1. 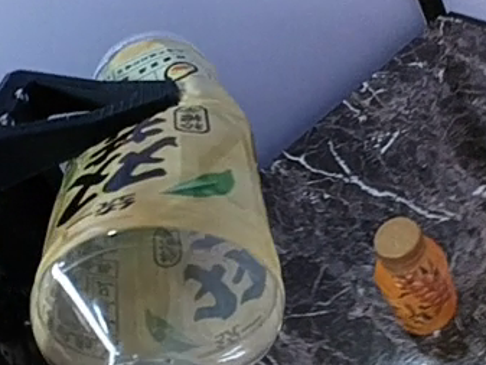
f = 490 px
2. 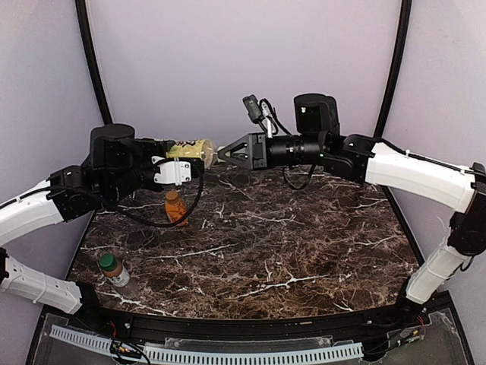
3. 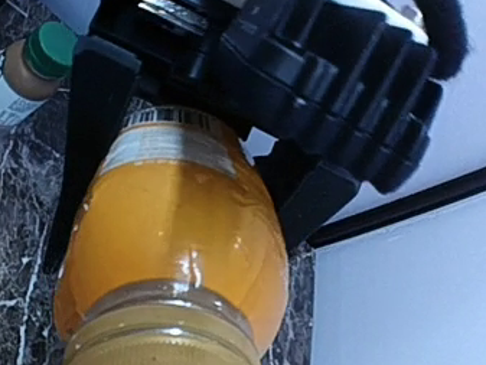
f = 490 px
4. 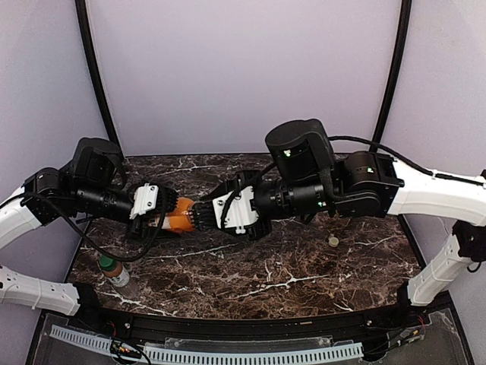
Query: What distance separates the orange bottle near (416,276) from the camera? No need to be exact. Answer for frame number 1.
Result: 0.37 m
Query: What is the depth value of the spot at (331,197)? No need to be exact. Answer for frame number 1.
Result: 0.61 m
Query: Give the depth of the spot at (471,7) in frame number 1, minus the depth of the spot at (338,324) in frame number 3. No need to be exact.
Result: -0.14 m
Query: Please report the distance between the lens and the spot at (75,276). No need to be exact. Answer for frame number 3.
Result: 0.10 m
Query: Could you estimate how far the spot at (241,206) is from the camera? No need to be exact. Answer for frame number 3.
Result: 0.11 m
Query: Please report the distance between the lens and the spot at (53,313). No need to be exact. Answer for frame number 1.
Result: 0.10 m
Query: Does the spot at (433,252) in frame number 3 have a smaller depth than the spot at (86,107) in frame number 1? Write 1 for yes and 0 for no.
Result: 0
